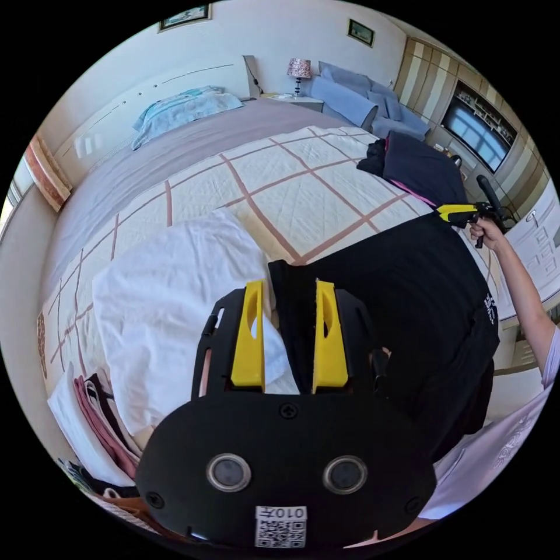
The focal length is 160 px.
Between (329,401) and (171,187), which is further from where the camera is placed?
(171,187)

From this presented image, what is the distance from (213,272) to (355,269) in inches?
8.01

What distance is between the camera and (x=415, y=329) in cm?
20.5

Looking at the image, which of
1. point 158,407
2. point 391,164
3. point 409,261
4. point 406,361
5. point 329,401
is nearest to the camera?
point 329,401

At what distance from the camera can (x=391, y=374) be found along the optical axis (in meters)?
0.185

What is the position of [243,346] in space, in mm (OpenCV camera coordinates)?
(-19, 29, 75)

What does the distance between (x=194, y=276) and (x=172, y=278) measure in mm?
30

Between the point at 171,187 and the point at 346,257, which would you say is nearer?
the point at 346,257

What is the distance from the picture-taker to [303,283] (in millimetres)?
226

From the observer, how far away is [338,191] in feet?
1.049

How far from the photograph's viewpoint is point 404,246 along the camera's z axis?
0.858 ft

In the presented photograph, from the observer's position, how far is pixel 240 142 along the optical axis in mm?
410

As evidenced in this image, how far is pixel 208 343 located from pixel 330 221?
0.940 ft

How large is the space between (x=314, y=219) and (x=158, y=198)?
15.22 inches

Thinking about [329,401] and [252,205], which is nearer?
[329,401]

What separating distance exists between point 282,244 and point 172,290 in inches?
6.91

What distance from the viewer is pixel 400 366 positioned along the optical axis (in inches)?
7.40

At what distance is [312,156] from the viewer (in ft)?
1.236

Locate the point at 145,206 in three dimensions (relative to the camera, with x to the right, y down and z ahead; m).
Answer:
(-0.351, -0.204, 0.301)

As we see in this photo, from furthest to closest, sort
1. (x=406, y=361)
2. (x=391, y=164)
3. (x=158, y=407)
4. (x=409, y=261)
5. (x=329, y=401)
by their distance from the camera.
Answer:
(x=391, y=164) → (x=409, y=261) → (x=406, y=361) → (x=158, y=407) → (x=329, y=401)

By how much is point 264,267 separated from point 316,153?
0.436 meters

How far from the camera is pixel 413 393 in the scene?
0.561 feet

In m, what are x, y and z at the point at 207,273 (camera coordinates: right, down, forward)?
(-0.086, -0.015, 0.178)
